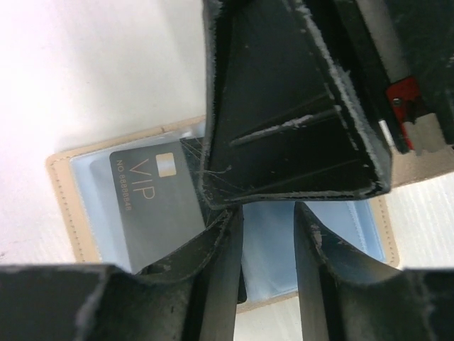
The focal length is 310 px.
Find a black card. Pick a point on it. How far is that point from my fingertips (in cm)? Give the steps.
Where the fingertips would meet: pixel (267, 210), depth ~ 14.9 cm
Black card: pixel (159, 205), depth ~ 15.2 cm
Forward = object depth - fingertip depth = 15.2 - 14.9 = 0.3 cm
Right of the fingertips ~ -5.4 cm
Down from the fingertips ~ -0.2 cm
Distance = sqrt(forward**2 + right**2 + down**2) = sqrt(0.3**2 + (-5.4)**2 + (-0.2)**2) = 5.4 cm
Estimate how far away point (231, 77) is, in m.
0.093
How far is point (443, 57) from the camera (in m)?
0.059
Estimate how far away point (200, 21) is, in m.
0.157
